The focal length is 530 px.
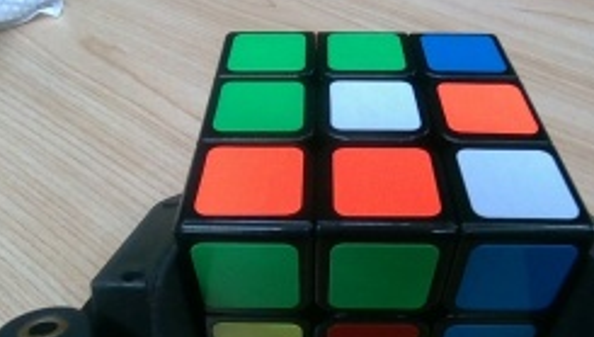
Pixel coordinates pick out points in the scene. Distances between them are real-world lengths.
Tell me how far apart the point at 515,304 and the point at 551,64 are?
0.142 m

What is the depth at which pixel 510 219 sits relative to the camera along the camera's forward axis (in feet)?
0.202

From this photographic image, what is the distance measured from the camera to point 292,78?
8.3 cm

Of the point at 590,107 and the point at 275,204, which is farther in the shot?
the point at 590,107

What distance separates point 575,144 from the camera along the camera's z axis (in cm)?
16.1

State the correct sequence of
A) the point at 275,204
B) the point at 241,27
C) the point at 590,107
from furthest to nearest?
the point at 241,27
the point at 590,107
the point at 275,204

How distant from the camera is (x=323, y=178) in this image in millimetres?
67

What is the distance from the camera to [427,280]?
66 millimetres

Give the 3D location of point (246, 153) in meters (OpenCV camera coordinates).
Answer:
(-0.007, -0.002, 0.071)

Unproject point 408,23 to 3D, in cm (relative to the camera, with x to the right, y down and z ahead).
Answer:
(4.3, -5.6, 20.6)

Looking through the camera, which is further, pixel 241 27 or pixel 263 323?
pixel 241 27

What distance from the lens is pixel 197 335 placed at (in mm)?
76

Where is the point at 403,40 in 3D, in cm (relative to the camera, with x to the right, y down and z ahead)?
(1.8, -2.2, 9.1)

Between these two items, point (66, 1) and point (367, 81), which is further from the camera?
point (66, 1)

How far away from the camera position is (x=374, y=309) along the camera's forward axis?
0.070 meters

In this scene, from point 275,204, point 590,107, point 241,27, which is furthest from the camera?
point 241,27

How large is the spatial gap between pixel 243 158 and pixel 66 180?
0.371ft

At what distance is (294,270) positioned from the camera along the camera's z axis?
2.57 inches

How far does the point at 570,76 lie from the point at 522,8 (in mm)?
41

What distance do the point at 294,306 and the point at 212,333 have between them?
14mm

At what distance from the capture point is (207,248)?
0.208 feet

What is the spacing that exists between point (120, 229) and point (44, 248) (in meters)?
0.021
